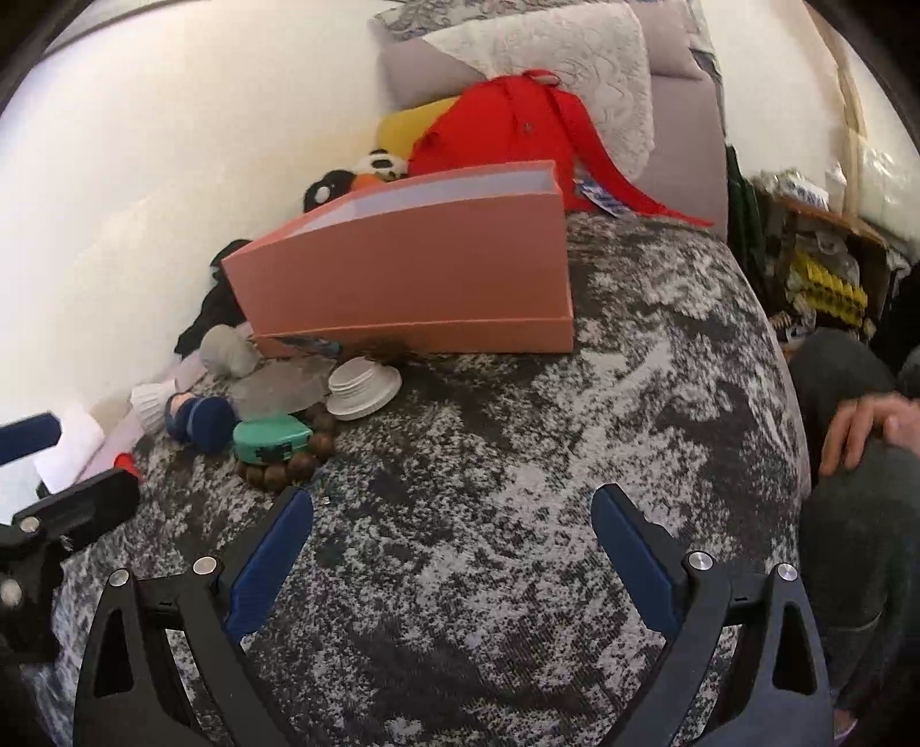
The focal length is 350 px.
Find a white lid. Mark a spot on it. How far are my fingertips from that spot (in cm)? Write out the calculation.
Where the fingertips would meet: at (454, 487), depth ≈ 12.9 cm
White lid: at (363, 385), depth ≈ 26.0 cm
Forward = object depth - fingertip depth = 26.0 - 12.9 = 13.1 cm
Right of the fingertips ≈ -6.8 cm
Down from the fingertips ≈ -4.0 cm
Straight-line distance = √(forward² + right² + down²) = √(13.1² + (-6.8)² + (-4.0)²) = 15.3 cm
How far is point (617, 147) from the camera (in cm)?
59.9
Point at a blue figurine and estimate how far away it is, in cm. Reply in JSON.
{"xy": [198, 418], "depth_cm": 25.1}
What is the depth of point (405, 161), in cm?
69.1
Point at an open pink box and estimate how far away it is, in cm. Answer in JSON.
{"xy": [413, 276], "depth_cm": 26.5}
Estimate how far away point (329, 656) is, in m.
0.132
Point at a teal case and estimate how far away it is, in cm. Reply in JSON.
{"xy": [271, 440], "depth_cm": 22.3}
